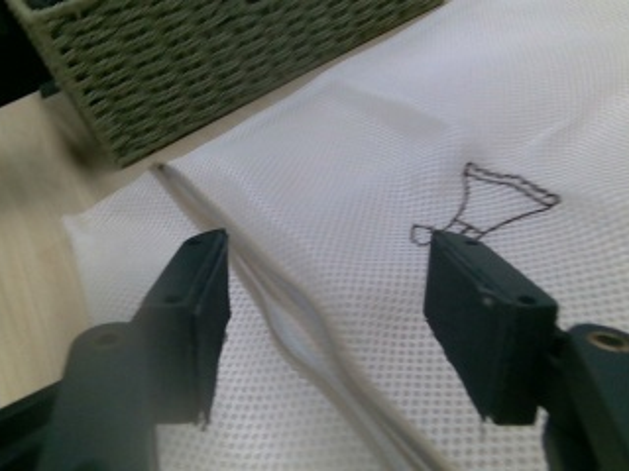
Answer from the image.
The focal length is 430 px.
By my estimate, the surface at x=362, y=44 is 415 mm from the camera.
Behind the zipper seen at x=268, y=303, at a greater camera distance, sits the surface at x=162, y=263, by 33 mm.
In camera coordinates, the surface at x=350, y=399 has a depth of 174 mm.
Going straight from the zipper seen at x=268, y=303 to the surface at x=325, y=289 covers 31 mm.
From where the picture was taken, the surface at x=289, y=238 is about 231 mm away.
